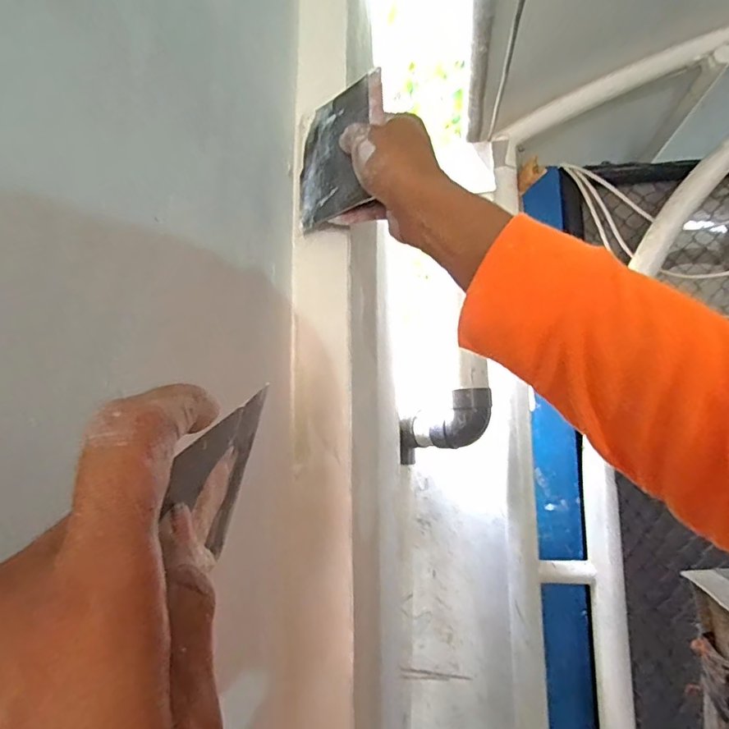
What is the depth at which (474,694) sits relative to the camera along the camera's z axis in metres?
1.520

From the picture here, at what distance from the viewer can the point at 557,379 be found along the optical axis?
303 mm

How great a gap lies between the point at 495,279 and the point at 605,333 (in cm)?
7.0

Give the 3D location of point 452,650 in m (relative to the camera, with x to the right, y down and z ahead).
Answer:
(0.274, 0.889, 1.572)

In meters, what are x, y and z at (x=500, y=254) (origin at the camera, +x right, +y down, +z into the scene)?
(0.082, -0.067, 0.307)

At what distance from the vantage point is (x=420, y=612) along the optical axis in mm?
1618

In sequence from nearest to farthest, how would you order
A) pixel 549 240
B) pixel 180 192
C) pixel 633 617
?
pixel 180 192, pixel 549 240, pixel 633 617

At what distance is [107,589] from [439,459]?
157.3 cm

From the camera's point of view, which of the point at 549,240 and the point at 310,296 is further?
the point at 310,296

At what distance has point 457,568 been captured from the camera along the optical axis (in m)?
1.616

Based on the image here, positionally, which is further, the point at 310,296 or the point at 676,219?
the point at 676,219

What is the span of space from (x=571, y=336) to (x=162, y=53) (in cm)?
26.8

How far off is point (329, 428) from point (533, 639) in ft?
4.205

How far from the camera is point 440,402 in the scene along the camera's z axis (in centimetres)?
141.9

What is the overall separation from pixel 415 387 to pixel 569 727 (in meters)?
1.035

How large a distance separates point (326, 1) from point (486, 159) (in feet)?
3.319

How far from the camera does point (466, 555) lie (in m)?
1.613

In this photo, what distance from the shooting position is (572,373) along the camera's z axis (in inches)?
11.59

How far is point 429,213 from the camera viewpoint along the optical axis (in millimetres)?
342

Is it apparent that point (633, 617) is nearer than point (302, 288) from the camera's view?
No

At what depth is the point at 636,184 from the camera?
1668 millimetres

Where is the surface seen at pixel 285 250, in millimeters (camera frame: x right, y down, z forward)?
(-74, -106, 471)

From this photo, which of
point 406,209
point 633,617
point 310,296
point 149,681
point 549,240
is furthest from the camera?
point 633,617
